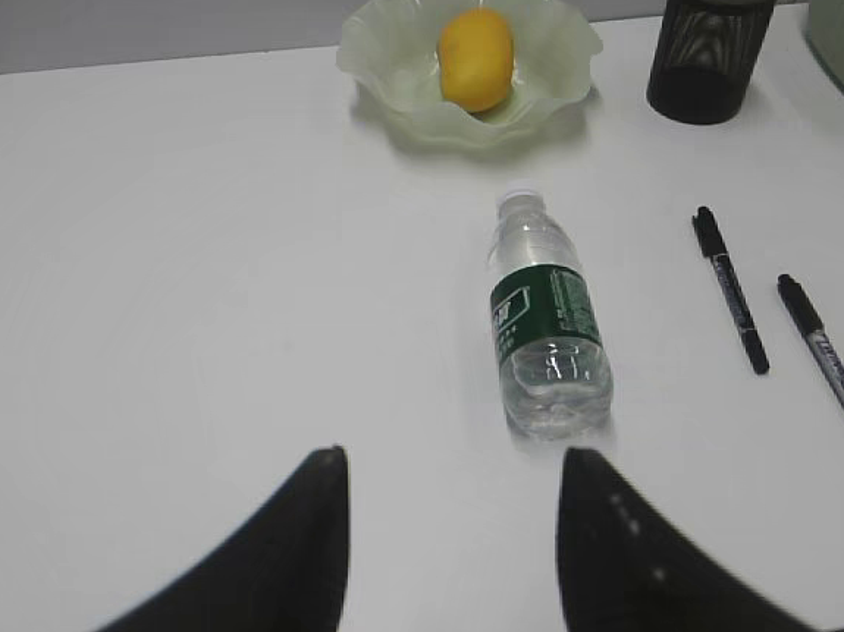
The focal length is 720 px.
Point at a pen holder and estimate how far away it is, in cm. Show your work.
Location: (708, 46)
Edges: (659, 36), (757, 58)
Size in pixels = √((757 - 659)² + (58 - 36)²) = 100 px
Real size ≈ 7.6 cm
Depth = focal length · real size / size in pixels = 720 · 7.6 / 100 = 54.7 cm
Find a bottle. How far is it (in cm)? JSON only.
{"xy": [546, 333], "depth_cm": 38.2}
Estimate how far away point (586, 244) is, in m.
0.51
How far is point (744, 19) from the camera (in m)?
0.54
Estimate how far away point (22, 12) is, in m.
0.62
